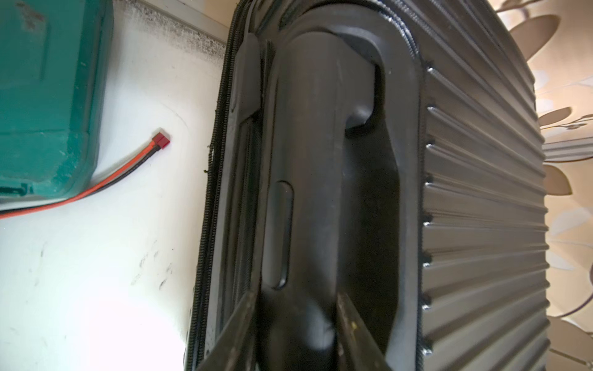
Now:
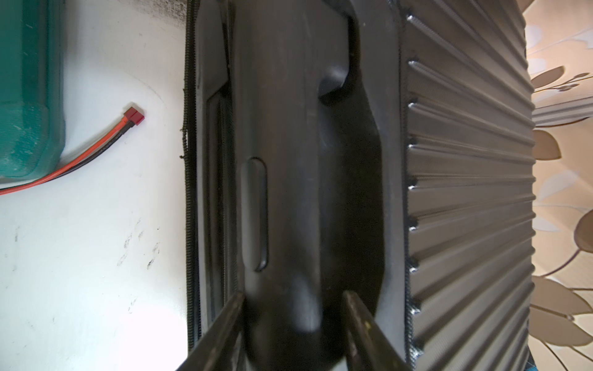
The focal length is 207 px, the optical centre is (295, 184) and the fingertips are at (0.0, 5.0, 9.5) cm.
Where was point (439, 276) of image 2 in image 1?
[452, 317]
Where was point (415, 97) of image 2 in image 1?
[432, 139]
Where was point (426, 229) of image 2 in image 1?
[440, 267]
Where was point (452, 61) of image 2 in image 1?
[466, 109]
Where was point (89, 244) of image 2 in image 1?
[107, 262]
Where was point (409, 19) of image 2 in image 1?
[429, 71]
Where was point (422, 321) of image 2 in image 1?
[434, 363]
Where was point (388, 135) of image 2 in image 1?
[407, 171]
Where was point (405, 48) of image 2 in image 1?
[425, 95]
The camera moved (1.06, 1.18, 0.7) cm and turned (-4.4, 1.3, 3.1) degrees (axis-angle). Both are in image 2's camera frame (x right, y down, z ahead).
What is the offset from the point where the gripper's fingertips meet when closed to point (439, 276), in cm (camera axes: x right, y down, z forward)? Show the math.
Match in image 1: (452, 317)
Lens distortion: small, but non-square pixels can throw off triangulation
Depth by eye: about 13.3 cm
Right of the camera: about 9.3 cm
Down from the camera: about 5.5 cm
From the fingertips = (right, down, depth) - fingertips = (9.3, 5.5, 13.3) - (0.0, 5.0, 9.5) = (9.3, 0.5, 3.8) cm
Would the fingertips close on that exact spot? no
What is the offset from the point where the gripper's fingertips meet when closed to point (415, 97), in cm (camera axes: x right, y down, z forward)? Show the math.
Match in image 1: (432, 139)
Lens distortion: small, but non-square pixels can throw off triangulation
Depth by eye: about 11.9 cm
Right of the camera: about 6.9 cm
Down from the camera: about -4.7 cm
From the fingertips = (right, down, depth) - fingertips = (6.9, -4.7, 11.9) - (0.0, 5.0, 9.5) = (6.9, -9.7, 2.4) cm
Would the fingertips close on that exact spot? no
